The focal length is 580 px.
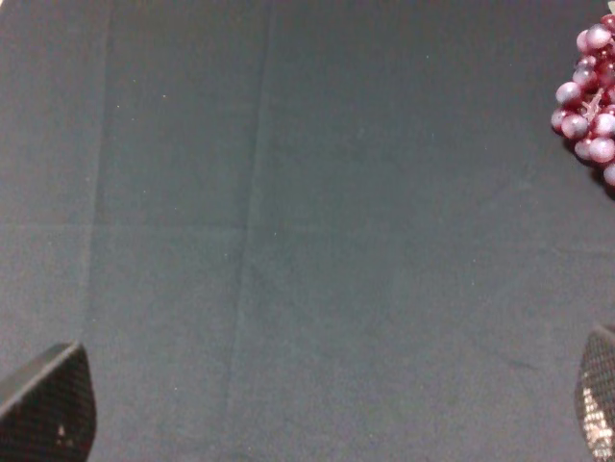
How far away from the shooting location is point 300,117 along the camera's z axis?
469mm

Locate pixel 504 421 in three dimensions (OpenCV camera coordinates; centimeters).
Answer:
(11.9, 11.6, 35.5)

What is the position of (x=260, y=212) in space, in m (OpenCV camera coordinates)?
(-0.033, -0.012, 0.420)

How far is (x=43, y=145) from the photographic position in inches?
17.24

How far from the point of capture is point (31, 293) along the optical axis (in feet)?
1.24

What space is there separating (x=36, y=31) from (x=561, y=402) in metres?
0.49

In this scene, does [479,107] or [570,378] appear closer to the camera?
[570,378]

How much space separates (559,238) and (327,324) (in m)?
0.18

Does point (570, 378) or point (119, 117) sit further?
point (119, 117)

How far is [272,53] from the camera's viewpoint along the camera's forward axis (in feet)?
1.66

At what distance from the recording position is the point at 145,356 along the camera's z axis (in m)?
0.36

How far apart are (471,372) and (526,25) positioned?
0.34m

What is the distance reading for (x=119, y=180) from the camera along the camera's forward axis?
0.43 metres

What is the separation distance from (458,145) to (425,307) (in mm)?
145

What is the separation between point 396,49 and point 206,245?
0.827 ft

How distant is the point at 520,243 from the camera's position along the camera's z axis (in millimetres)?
421

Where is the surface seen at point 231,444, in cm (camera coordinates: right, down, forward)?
(-4.4, 12.4, 33.8)

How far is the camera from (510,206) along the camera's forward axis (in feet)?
1.43

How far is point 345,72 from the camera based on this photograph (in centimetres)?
49.8

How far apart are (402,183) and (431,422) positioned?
0.17 meters

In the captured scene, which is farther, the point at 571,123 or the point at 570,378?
the point at 571,123
